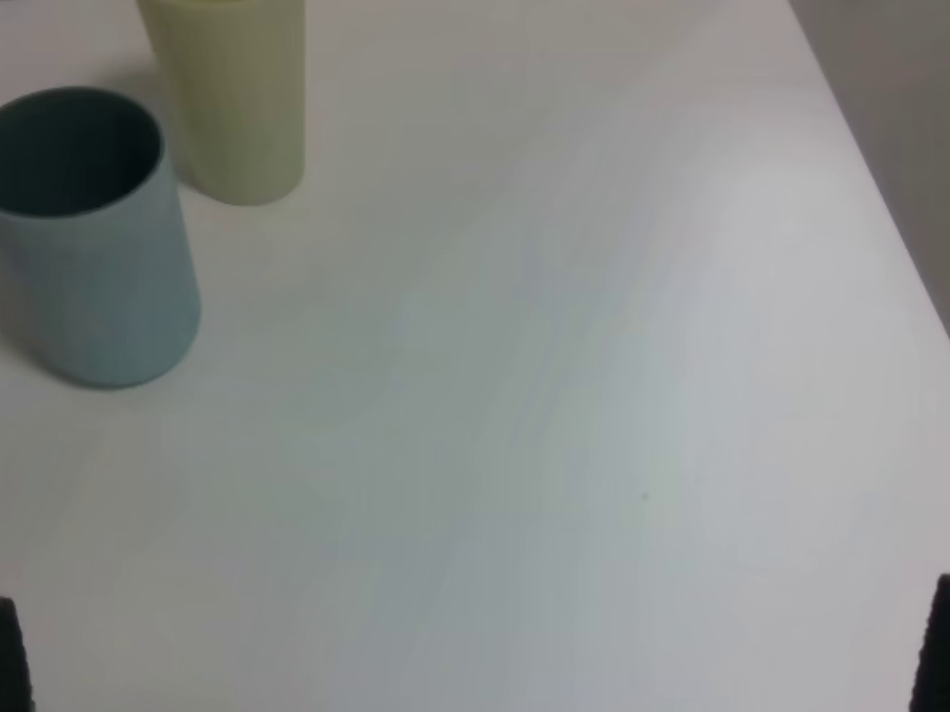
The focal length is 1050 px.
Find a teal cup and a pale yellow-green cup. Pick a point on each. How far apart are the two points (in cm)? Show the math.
Teal cup: at (83, 241), depth ≈ 35.2 cm
Pale yellow-green cup: at (227, 94), depth ≈ 43.1 cm
Offset in the image plane ≈ 8.0 cm
Depth offset = 43.1 − 35.2 = 7.9 cm
Straight-line distance = √(offset in the image plane² + depth offset²) = √(8.0² + 7.9²) = 11.2 cm
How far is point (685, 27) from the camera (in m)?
0.590
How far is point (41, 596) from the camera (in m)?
0.376
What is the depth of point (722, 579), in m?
0.388
